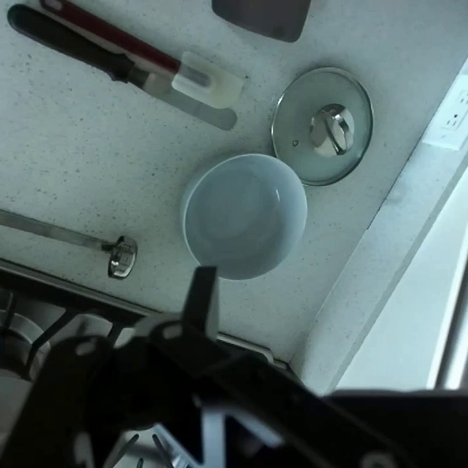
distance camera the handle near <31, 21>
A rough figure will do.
0.50 m
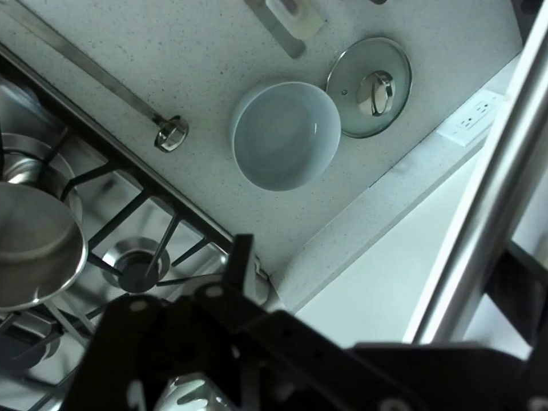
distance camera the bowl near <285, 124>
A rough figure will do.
0.68 m
